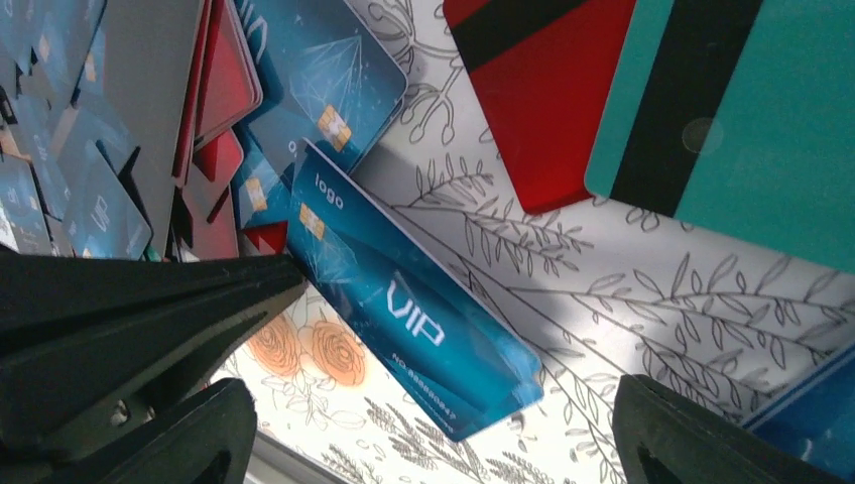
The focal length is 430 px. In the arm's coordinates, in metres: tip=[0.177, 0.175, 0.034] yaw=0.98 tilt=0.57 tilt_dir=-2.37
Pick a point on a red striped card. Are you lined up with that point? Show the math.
Red striped card: pixel (543, 102)
Spot straight below the gripper: (480, 355)
Offset right in the picture ≈ 0.011 m
Offset up in the picture ≈ 0.061 m
Picture right, in the arm's axes = (cos(yaw), sin(yaw)) = (cos(0.98), sin(0.98)) = (0.557, 0.830)
Picture up, in the arm's axes = (-sin(yaw), cos(yaw)) = (-0.830, 0.557)
Move = offset right · picture right + offset up · picture up = 0.011 · (0.557, 0.830) + 0.061 · (-0.830, 0.557) = (-0.045, 0.043) m
Target = tip + move = (0.177, 0.175) + (-0.045, 0.043) = (0.132, 0.218) m
Length of the move = √((-0.045)² + 0.043²) = 0.062 m
Lined up (within 0.02 m)? 0.062 ≥ 0.02, so no
